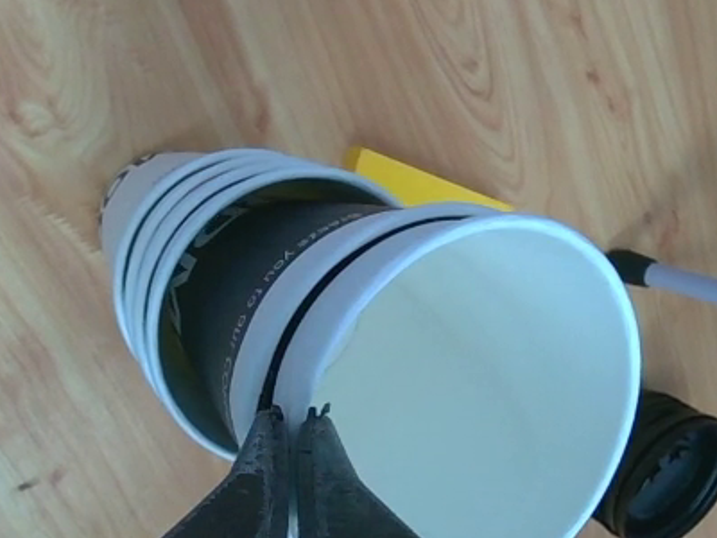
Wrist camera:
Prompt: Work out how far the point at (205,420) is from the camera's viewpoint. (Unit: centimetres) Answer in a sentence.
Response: The distance between the lens and the point at (205,420) is 19.4 cm.

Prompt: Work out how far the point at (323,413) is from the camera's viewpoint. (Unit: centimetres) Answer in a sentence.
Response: The distance between the lens and the point at (323,413) is 13.7 cm.

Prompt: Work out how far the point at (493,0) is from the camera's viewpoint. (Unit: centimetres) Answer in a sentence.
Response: The distance between the lens and the point at (493,0) is 40.7 cm.

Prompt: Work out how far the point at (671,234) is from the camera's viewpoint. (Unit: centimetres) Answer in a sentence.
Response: The distance between the lens and the point at (671,234) is 49.4 cm.

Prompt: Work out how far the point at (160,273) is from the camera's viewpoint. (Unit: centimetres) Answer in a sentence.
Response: The distance between the lens and the point at (160,273) is 20.3 cm.

